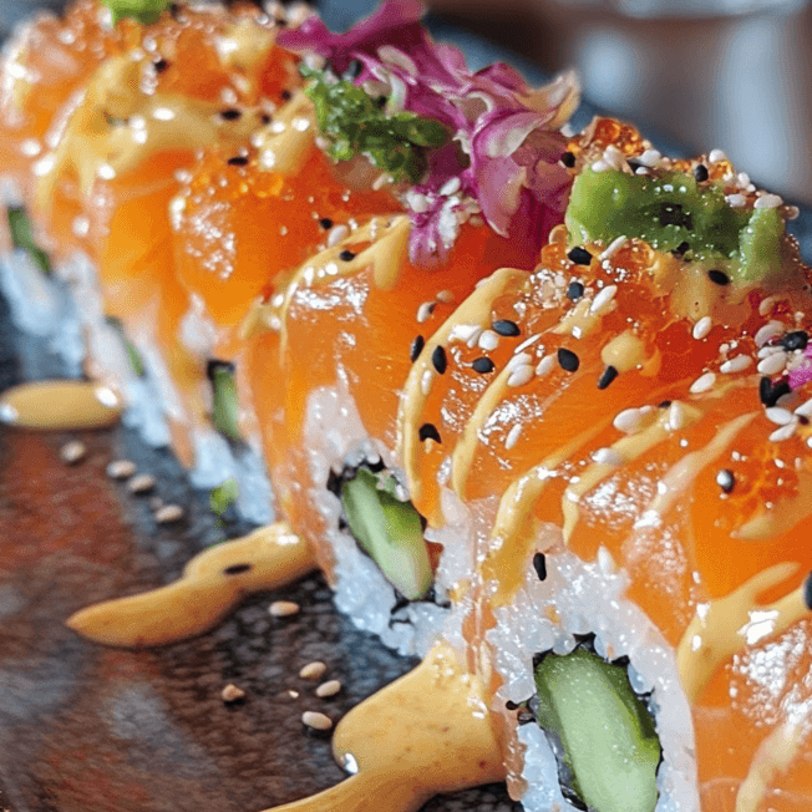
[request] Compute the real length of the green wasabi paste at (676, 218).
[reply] 2.5 centimetres
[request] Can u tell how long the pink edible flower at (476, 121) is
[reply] 4.3 centimetres
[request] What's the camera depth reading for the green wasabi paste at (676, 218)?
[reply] 29.3 centimetres
